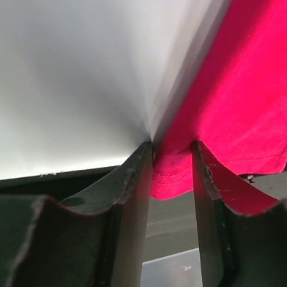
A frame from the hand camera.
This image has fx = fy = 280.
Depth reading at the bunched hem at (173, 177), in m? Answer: 0.159
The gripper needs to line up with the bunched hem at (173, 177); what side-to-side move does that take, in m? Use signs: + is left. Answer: -0.002
